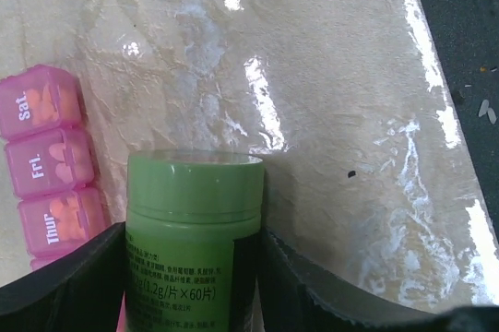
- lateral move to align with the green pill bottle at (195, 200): 3 millimetres to the right
